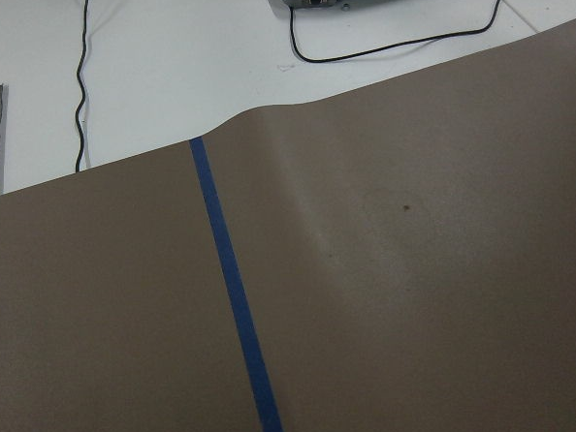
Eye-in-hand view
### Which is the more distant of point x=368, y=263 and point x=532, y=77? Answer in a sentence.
Of point x=368, y=263 and point x=532, y=77, the one farther from the camera is point x=532, y=77.

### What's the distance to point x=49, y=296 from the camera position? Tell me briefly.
The scene depth at point x=49, y=296 is 28.7 cm.

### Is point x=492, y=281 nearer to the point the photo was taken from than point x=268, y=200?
Yes.

